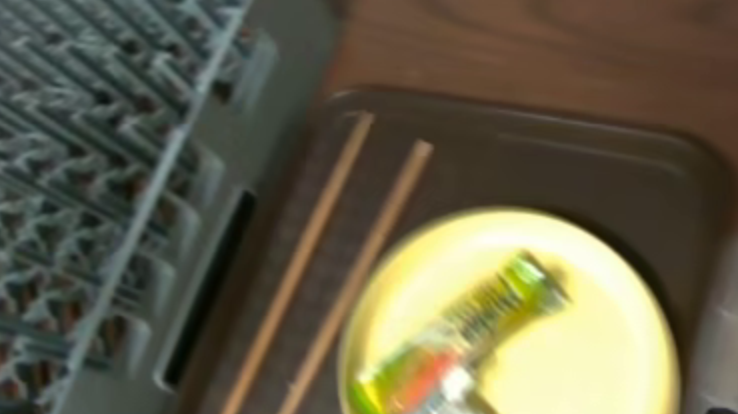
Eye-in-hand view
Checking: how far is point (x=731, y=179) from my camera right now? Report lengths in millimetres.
Around 375 mm
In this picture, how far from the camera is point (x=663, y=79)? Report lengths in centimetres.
Around 41.7 cm
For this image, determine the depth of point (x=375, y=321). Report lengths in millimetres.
Around 411 mm
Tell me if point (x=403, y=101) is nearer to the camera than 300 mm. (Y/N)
N
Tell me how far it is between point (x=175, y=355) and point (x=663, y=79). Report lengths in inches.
Around 14.5 in
